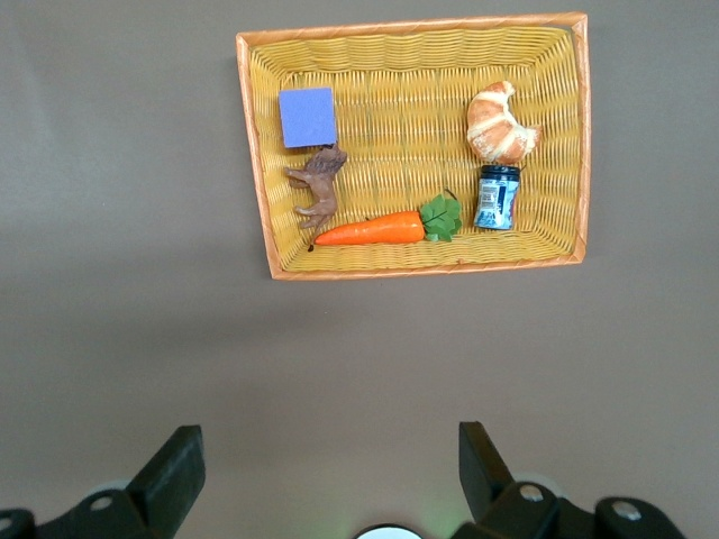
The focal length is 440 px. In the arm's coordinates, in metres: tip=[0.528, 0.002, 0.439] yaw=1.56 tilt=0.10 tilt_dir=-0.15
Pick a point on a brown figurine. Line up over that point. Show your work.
Brown figurine: pixel (326, 163)
Where the gripper would land: (354, 248)
Offset right in the picture ≈ -0.033 m
Offset up in the picture ≈ 0.110 m
Picture right, in the arm's axes = (cos(yaw), sin(yaw)) = (cos(1.56), sin(1.56)) = (0.011, 1.000)
Picture up, in the arm's axes = (-sin(yaw), cos(yaw)) = (-1.000, 0.011)
Move = offset right × picture right + offset up × picture up = -0.033 × (0.011, 1.000) + 0.110 × (-1.000, 0.011) = (-0.110, -0.032) m
Goal = tip + move = (0.528, 0.002) + (-0.110, -0.032) = (0.418, -0.030) m
Distance to move = √((-0.110)² + (-0.032)²) = 0.115 m
Lined up already (within 0.02 m)? 0.115 ≥ 0.02, so no
